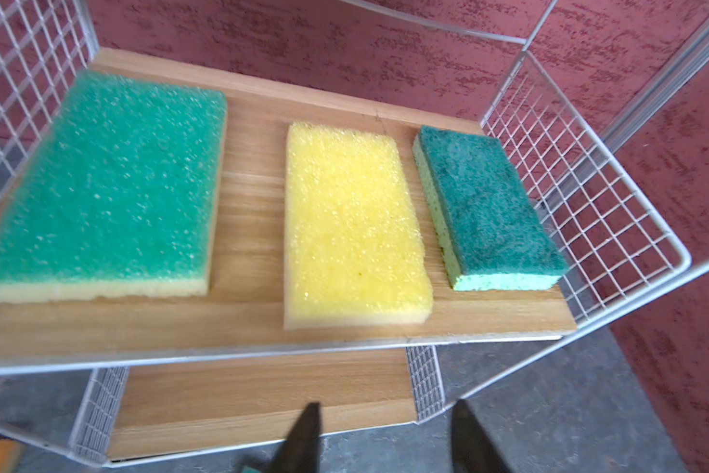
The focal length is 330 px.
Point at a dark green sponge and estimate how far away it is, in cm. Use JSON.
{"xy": [500, 250], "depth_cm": 18.6}
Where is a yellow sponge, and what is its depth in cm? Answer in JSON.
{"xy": [355, 276], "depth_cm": 15.4}
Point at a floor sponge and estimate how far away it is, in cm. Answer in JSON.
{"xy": [105, 228], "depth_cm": 12.7}
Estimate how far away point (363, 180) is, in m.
0.193
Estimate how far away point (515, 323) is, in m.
0.188
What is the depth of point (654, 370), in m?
0.571
